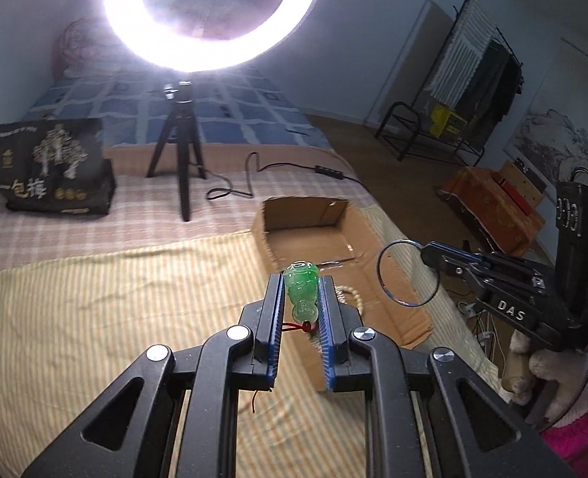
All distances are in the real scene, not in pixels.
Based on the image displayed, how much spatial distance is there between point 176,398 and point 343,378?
0.05m

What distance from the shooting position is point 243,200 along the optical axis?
1.485 feet

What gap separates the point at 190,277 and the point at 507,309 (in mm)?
330

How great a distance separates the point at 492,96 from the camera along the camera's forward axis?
1454 millimetres

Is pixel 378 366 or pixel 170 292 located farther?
pixel 170 292

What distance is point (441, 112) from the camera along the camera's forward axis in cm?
175.1

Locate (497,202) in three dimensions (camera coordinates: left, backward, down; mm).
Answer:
(-1241, -1235, -192)

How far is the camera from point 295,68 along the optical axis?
1.50 meters

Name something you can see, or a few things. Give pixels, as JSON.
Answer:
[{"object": "thin bangle", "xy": [408, 273]}]

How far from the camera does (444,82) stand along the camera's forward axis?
1471 mm

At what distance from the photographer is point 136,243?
318mm

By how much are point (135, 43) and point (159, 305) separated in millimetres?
312

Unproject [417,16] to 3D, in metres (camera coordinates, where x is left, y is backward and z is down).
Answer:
(-0.976, -1.330, -1.722)

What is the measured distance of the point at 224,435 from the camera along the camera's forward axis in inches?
1.84

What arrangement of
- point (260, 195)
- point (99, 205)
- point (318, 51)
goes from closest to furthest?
point (99, 205) < point (260, 195) < point (318, 51)

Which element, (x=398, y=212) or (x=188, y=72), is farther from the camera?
(x=398, y=212)

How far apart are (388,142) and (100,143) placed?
2.04m

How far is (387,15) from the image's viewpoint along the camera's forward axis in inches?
50.97
